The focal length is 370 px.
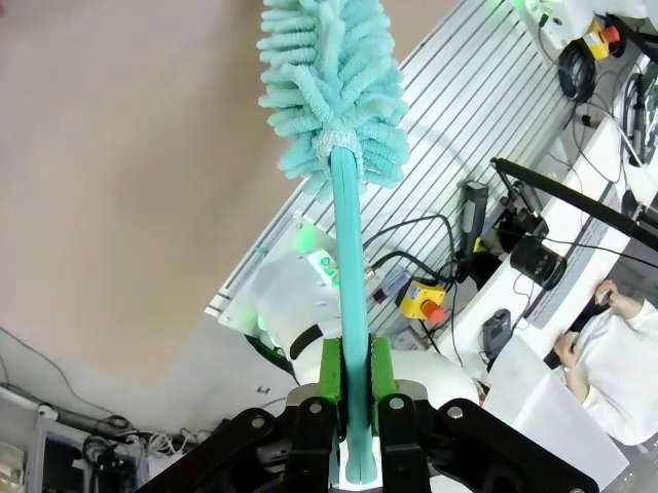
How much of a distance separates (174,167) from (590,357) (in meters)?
1.472

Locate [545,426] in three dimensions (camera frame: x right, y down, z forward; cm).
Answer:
(41.5, 34.2, 59.5)

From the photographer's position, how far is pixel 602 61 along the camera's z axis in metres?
0.689

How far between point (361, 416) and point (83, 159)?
0.362 metres

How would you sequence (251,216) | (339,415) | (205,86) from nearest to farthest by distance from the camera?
(339,415)
(205,86)
(251,216)

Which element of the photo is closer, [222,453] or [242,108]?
[222,453]

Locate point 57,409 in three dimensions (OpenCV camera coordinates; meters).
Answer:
(-1.327, 0.752, 1.322)

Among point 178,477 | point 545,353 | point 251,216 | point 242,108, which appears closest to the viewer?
point 178,477

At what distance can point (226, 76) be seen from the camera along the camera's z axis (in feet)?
1.116

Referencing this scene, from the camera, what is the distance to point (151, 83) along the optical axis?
0.312 metres

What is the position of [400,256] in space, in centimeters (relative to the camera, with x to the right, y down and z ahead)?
(13.2, 0.7, 73.6)

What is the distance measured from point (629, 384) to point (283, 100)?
59.22 inches

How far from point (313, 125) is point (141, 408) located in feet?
6.023

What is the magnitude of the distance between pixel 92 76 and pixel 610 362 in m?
1.620

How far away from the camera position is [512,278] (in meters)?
0.765

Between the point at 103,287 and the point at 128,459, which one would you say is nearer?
the point at 103,287

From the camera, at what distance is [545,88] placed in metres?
0.699

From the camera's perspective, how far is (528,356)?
63.3 centimetres

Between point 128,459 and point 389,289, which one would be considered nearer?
point 389,289

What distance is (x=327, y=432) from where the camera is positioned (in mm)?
92

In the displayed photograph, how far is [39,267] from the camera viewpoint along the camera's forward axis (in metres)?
0.339

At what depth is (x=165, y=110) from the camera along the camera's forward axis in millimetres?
331

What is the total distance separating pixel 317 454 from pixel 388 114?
12.3 cm
